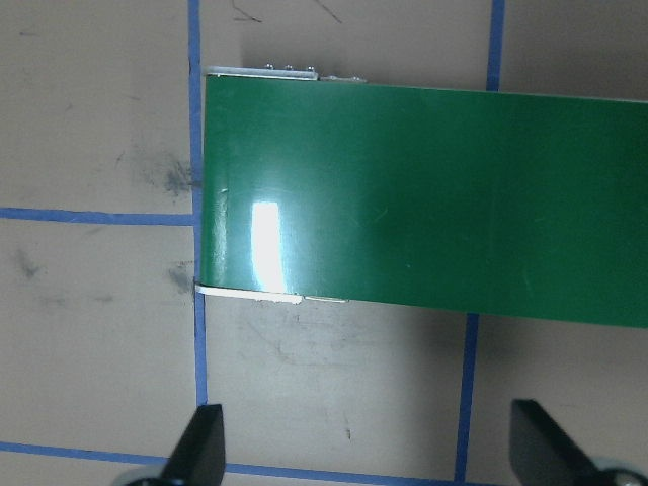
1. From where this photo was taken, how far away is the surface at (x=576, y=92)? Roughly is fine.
37 centimeters
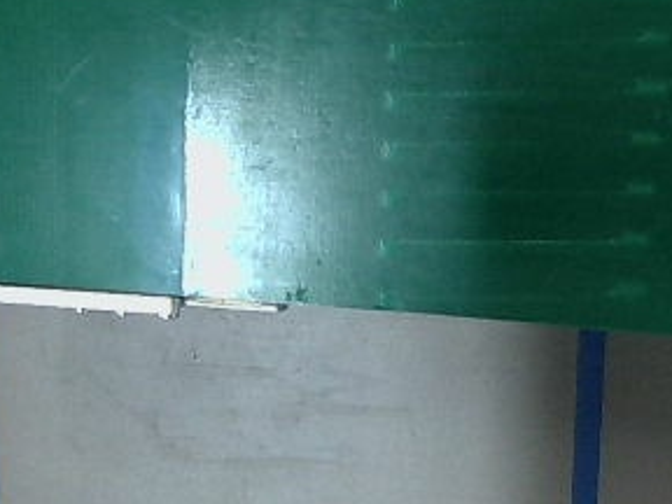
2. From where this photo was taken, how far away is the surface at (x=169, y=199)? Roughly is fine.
34 centimeters
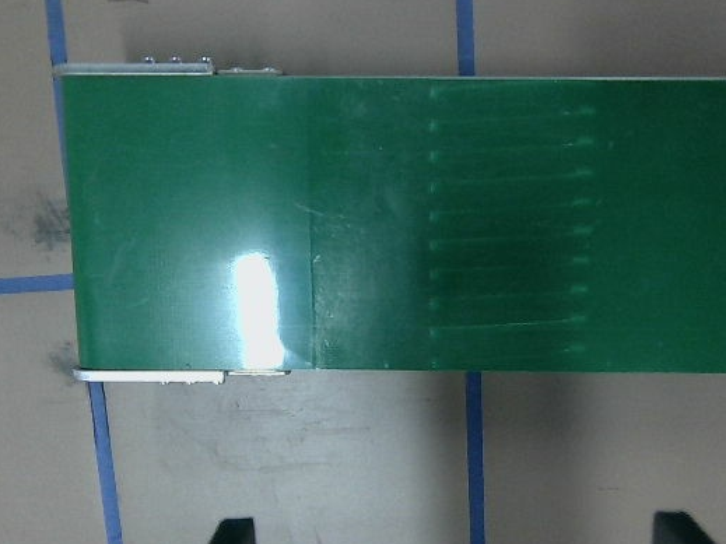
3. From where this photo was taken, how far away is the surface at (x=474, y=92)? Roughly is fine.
32 centimeters
